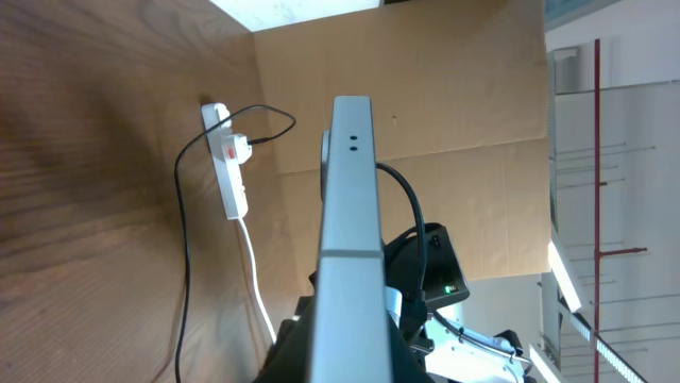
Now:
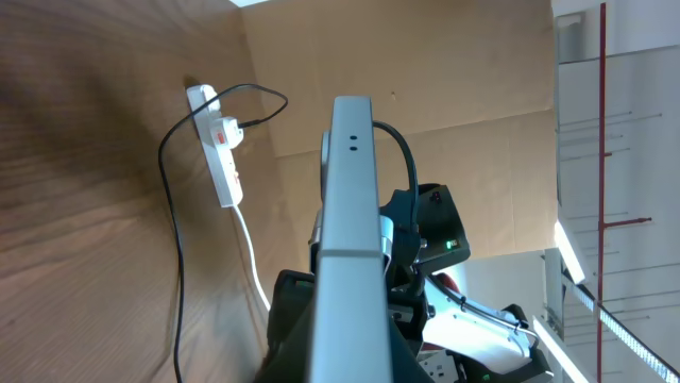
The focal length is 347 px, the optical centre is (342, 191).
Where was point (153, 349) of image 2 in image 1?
[159, 350]
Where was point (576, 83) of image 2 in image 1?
[572, 113]
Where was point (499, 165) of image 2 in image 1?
[495, 189]
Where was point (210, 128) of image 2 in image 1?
[222, 143]
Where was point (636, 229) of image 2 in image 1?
[633, 259]
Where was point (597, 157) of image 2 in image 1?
[593, 186]
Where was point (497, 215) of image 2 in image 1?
[493, 238]
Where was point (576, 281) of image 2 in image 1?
[572, 309]
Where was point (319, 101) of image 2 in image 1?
[323, 122]
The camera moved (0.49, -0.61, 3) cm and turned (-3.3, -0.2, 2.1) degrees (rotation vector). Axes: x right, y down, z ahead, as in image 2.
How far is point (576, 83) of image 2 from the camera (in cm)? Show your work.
In image 1: (572, 113)
Lens distortion: small
Without the rotation = (572, 113) rotated by (3.3, 0.2, -2.1) degrees = (574, 83)
Parallax in x = 574 - 576 = -2 px, too small to triangulate
Depth by eye: about 282.7 cm
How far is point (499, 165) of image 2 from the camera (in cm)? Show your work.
In image 1: (495, 189)
Lens distortion: small
Without the rotation = (495, 189) rotated by (3.3, 0.2, -2.1) degrees = (496, 163)
Parallax in x = 496 - 499 = -3 px, too small to triangulate
Depth by eye: about 97.2 cm
